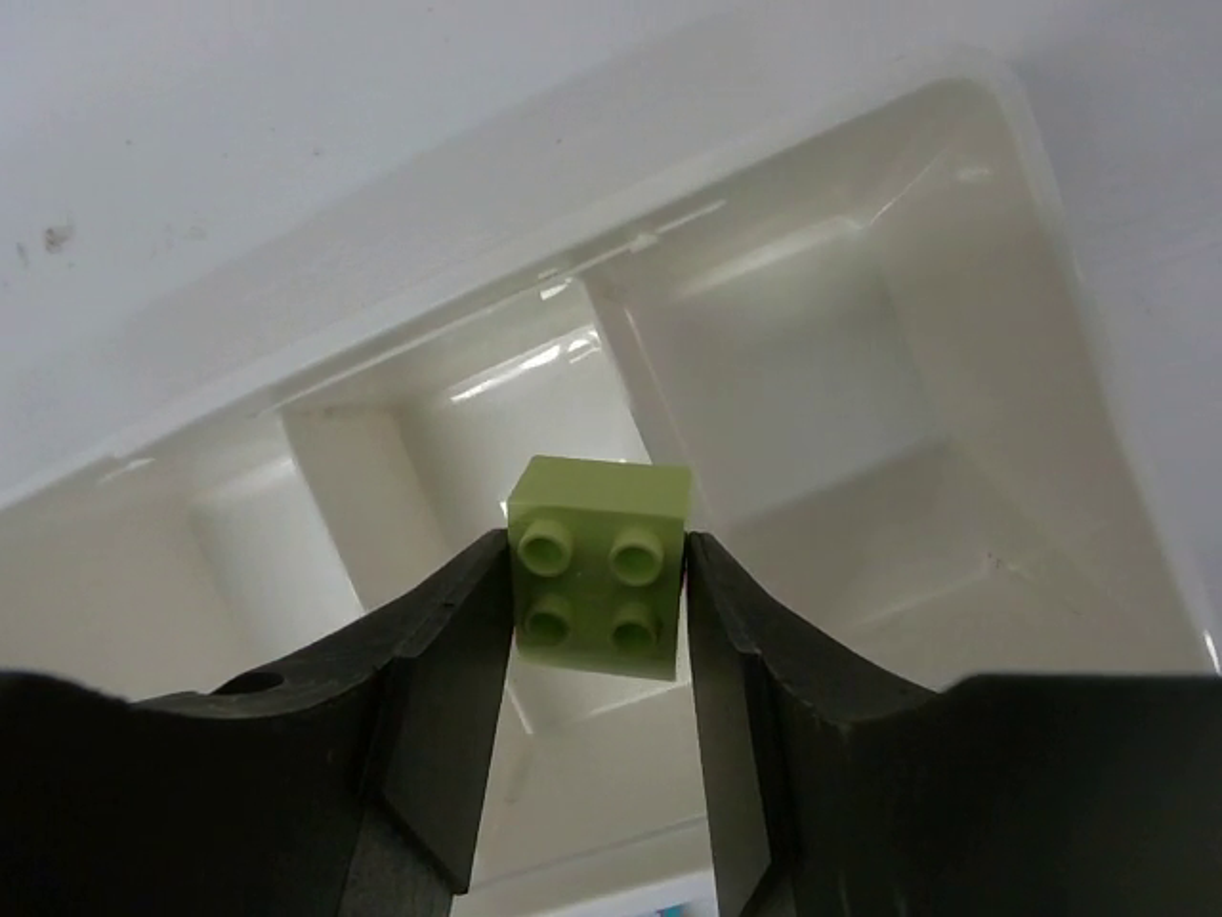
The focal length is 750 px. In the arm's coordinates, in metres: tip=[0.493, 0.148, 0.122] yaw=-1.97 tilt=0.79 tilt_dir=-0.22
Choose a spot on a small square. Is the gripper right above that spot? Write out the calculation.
Small square: pixel (596, 526)
Where the gripper would land: (598, 549)
Gap right in the picture ≈ 0.003 m
Gap up in the picture ≈ 0.008 m
Picture right, in the arm's axes = (cos(yaw), sin(yaw)) = (cos(-1.97), sin(-1.97)) = (-0.389, -0.921)
Picture up, in the arm's axes = (-sin(yaw), cos(yaw)) = (0.921, -0.389)
Move = gap right × picture right + gap up × picture up = 0.003 × (-0.389, -0.921) + 0.008 × (0.921, -0.389) = (0.006, -0.006) m
New position = tip + move = (0.493, 0.148) + (0.006, -0.006) = (0.499, 0.142) m
Length of the move = √(0.006² + (-0.006)²) = 0.008 m
Lined up (within 0.02 m)? 0.008 < 0.02, so yes
